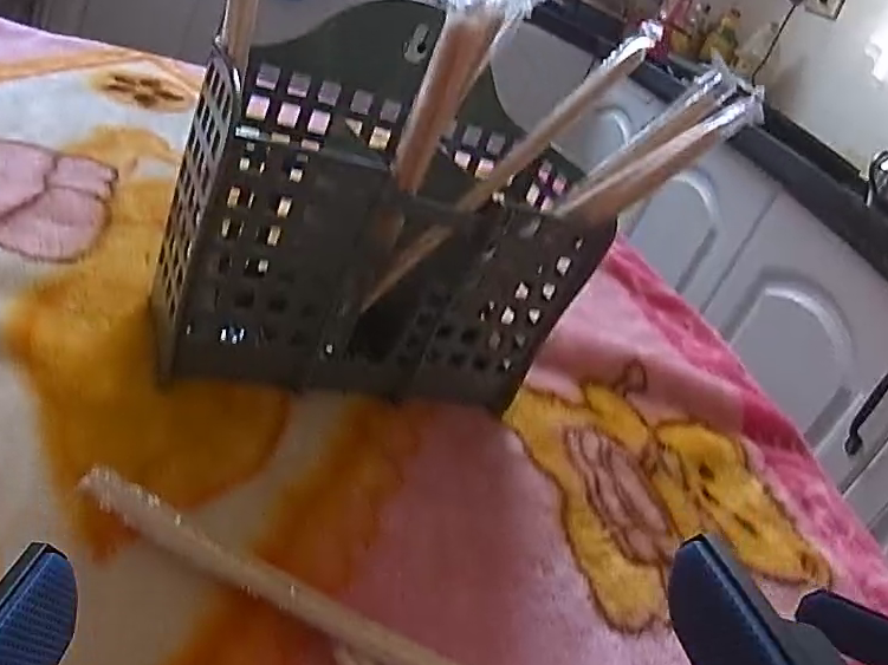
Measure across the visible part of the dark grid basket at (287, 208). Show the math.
Physical size ≈ 17.5 cm
Edges: (371, 393), (410, 1)
Size in the image = sqrt((410 - 371)^2 + (393 - 1)^2) = 394 px
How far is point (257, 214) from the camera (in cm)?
25.4
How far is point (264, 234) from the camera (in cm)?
26.1
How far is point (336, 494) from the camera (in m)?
0.271
